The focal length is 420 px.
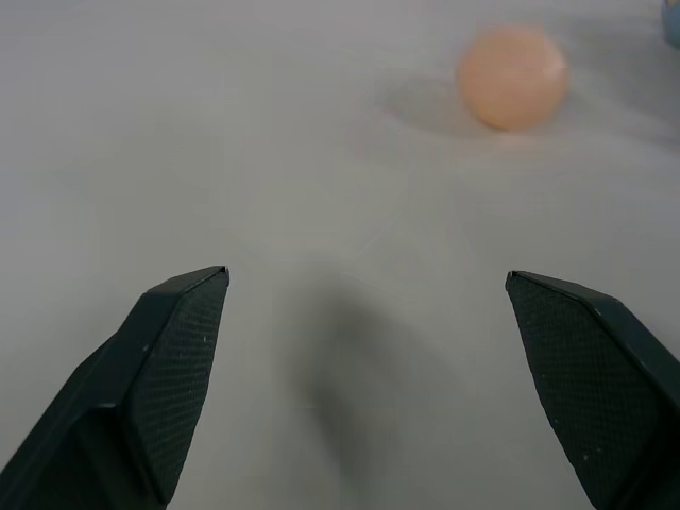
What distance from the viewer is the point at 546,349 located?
84mm

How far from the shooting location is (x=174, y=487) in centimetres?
7.1

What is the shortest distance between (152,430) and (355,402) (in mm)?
64

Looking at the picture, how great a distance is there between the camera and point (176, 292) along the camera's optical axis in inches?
2.95

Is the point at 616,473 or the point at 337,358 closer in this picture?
the point at 616,473

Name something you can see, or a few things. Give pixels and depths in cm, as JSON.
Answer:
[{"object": "egg", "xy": [510, 75], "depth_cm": 17.2}]

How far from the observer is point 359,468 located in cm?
10.4

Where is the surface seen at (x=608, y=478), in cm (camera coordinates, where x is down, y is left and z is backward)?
(3.5, -4.3, -6.5)

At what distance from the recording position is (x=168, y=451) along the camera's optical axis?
0.222ft

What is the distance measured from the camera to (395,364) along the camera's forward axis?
12.2 centimetres

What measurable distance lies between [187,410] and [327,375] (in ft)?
0.167

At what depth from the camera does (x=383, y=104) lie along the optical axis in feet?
0.665

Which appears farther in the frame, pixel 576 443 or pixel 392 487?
pixel 392 487

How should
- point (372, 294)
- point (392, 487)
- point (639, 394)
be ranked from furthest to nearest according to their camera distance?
point (372, 294), point (392, 487), point (639, 394)

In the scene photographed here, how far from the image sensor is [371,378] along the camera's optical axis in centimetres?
12.0

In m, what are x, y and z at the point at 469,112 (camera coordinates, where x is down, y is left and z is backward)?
(-0.070, -0.063, -0.201)

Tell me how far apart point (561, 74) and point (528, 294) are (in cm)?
12.9

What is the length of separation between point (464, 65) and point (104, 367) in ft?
0.578
